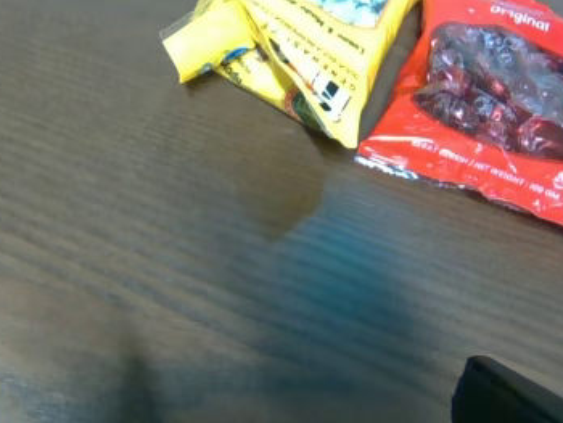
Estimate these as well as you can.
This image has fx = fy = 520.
Question: With image x growing to the right, if the target is the yellow packet at (291, 26) and the gripper is at the red packet at (491, 127), is the error (target x minus gripper x) positive or negative?
Answer: negative

Question: Were the red packet at (491, 127) and the yellow packet at (291, 26) swapped, would the camera then see the red packet at (491, 127) to the right or left of the yellow packet at (291, 26)?
Answer: left

